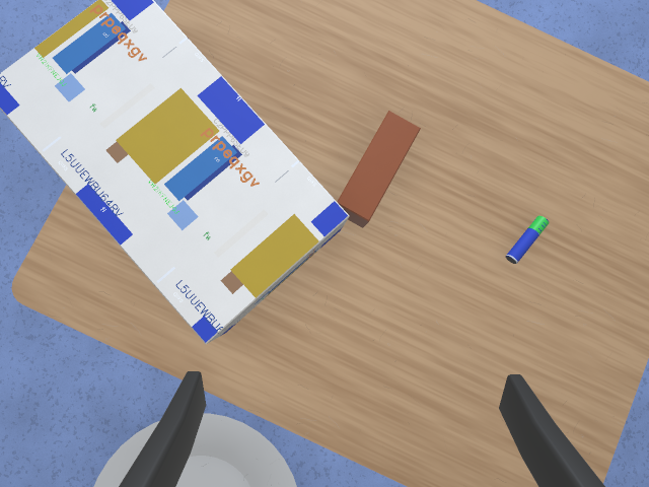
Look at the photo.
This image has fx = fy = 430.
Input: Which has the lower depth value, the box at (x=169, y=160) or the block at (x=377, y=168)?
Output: The box.
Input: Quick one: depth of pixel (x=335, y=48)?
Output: Approximately 36.1 cm.
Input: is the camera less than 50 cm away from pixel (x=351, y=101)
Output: Yes.
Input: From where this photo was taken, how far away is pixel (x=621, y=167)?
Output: Approximately 36.3 cm.
